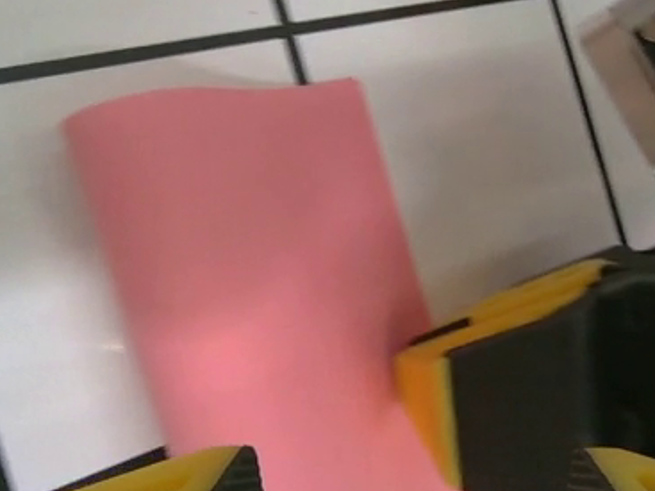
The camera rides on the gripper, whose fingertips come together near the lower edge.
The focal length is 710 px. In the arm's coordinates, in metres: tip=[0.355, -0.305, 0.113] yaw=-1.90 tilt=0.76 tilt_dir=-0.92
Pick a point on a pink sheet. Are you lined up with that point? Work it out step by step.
Pink sheet: pixel (252, 234)
Where the gripper would land if lowered vertically: (229, 405)
Gap right in the picture ≈ 0.005 m
Gap up in the picture ≈ 0.045 m
Picture right, in the arm's axes = (cos(yaw), sin(yaw)) = (cos(-1.90), sin(-1.90)) = (-0.323, -0.946)
Picture up, in the arm's axes = (-sin(yaw), cos(yaw)) = (0.946, -0.323)
Move = gap right * picture right + gap up * picture up = 0.005 * (-0.323, -0.946) + 0.045 * (0.946, -0.323) = (0.041, -0.019) m
Goal = tip + move = (0.355, -0.305) + (0.041, -0.019) = (0.396, -0.324) m
Distance to move = sqrt(0.041^2 + (-0.019)^2) = 0.045 m
Lined up (within 0.02 m)? 0.045 >= 0.02, so no
